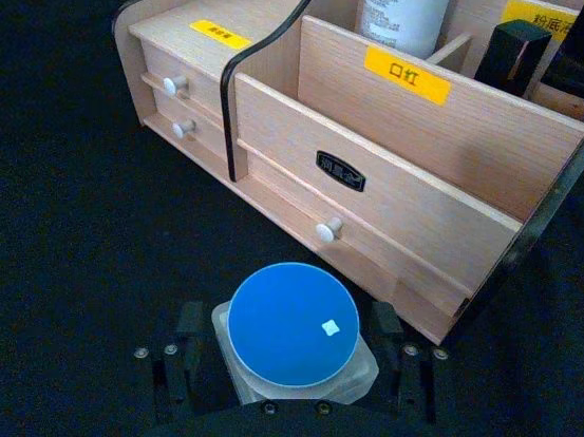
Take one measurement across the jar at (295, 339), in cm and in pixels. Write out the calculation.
Actual size: about 6.2 cm
Opposite edges: (226, 365), (359, 316)
Apparent size = sqrt((359 - 226)^2 + (365 - 316)^2) = 142 px
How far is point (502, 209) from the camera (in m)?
0.22
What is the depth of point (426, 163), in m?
0.24
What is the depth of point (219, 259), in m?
0.26
